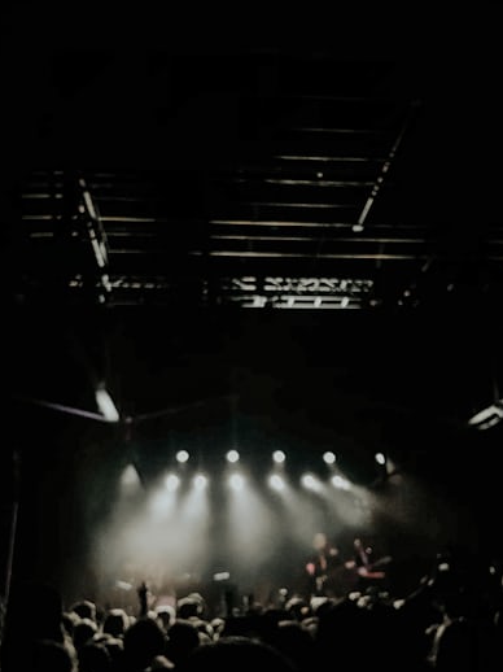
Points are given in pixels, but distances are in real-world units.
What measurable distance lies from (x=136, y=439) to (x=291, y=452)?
4.64 meters

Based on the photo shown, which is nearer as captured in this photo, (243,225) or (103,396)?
(243,225)

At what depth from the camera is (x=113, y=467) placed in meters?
13.2

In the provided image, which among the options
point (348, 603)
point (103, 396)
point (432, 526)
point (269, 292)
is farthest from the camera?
point (432, 526)

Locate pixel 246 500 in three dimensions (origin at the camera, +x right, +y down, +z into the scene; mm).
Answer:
(-135, 4879, 16975)

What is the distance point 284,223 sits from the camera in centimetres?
608

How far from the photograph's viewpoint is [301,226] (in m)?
6.26

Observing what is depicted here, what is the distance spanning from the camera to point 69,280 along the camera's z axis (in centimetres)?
656

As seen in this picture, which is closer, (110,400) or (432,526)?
(110,400)

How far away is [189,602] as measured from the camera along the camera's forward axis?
305 inches

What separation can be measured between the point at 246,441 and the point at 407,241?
1082cm

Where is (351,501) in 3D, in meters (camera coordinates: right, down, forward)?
(2.91, 4.78, 16.45)

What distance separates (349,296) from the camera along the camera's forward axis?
25.4 feet

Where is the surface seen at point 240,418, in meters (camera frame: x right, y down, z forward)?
(-0.31, 2.29, 15.92)

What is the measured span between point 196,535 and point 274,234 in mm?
12055

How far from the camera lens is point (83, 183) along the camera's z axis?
17.4 feet

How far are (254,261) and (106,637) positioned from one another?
4537mm

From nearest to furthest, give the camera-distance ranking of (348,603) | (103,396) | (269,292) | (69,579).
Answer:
(348,603), (269,292), (103,396), (69,579)

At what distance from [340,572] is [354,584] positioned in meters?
0.54

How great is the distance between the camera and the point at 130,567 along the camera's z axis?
14.1m

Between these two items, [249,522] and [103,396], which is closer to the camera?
[103,396]

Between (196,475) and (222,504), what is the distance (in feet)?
3.93

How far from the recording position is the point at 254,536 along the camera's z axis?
54.9 feet
